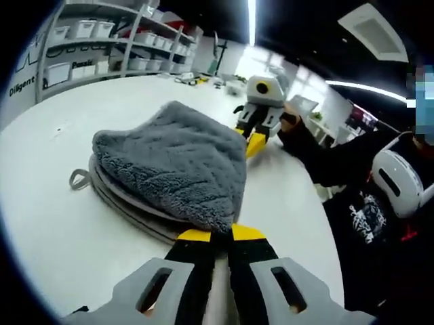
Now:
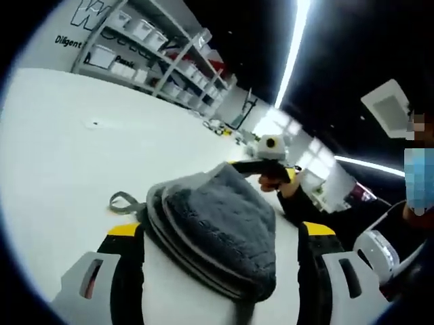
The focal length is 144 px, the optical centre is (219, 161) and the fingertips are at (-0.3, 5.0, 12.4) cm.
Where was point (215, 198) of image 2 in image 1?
[150, 138]
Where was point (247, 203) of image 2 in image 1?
[199, 134]
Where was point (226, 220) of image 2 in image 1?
[154, 155]
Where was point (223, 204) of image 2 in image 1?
[157, 140]
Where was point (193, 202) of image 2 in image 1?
[115, 148]
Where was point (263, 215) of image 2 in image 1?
[220, 143]
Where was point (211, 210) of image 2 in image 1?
[137, 150]
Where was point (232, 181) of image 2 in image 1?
[179, 116]
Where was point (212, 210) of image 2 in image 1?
[138, 150]
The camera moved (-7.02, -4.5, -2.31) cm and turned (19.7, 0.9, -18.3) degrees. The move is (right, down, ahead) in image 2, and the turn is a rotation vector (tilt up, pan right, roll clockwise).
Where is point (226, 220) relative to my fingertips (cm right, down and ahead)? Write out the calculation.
In image 1: (154, 155)
Lens distortion: small
With the camera's turn undone = (154, 155) rotated by (-19.7, -0.9, 18.3) degrees = (147, 183)
Parallax in x = 147 - 226 = -79 px
Pixels from centre = 147 - 219 = -72 px
Depth = (focal length × move right - pixels from centre × move ahead) / parallax = (144 × (-7.02) - (-72) × (-2.31)) / (-79) = (-1010.88 - 166.32) / (-79) = -1177.2 / (-79) = 14.9 cm
Right of the camera ≈ 0.8 cm
Down from the camera ≈ 6.4 cm
Offset = (right, down, depth) - fingertips = (0.8, 6.4, 14.9) - (-0.3, 5.0, 12.4) = (1.1, 1.4, 2.5) cm
If I closed now, would that point be between the fingertips? no
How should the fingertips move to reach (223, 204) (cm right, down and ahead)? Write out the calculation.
In image 1: (157, 140)
Lens distortion: small
With the camera's turn undone = (157, 140) rotated by (-19.7, -0.9, 18.3) degrees = (157, 170)
Parallax in x = 157 - 223 = -66 px
Pixels from centre = 157 - 219 = -62 px
Depth = (focal length × move right - pixels from centre × move ahead) / parallax = (144 × (-7.02) - (-62) × (-2.31)) / (-66) = (-1010.88 - 143.22) / (-66) = -1154.1 / (-66) = 17.5 cm
Right of the camera = (x - centre x) × depth / focal length = (223 - 219) × 17.5 / 144 = 0.5 cm
Down from the camera = (y - centre y) × depth / focal length = (204 - 161) × 17.5 / 144 = 5.2 cm
Offset = (right, down, depth) - fingertips = (0.5, 5.2, 17.5) - (-0.3, 5.0, 12.4) = (0.8, 0.2, 5.1) cm
If I closed now, would that point be between the fingertips? no
